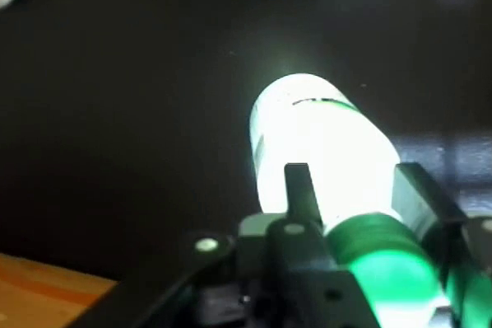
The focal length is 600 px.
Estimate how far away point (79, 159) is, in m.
0.33
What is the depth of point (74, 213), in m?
0.34
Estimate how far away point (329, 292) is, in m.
0.10
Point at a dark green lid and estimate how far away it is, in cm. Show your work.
Position in the image: (373, 246)
Edge pixels: (354, 216), (426, 324)
Apparent span = √((426 - 354)² + (324 - 216)²) = 130 px
Actual span ≈ 2.7 cm
Distance = focal length × actual span / apparent span = 600 × 2.7 / 130 = 12.5 cm
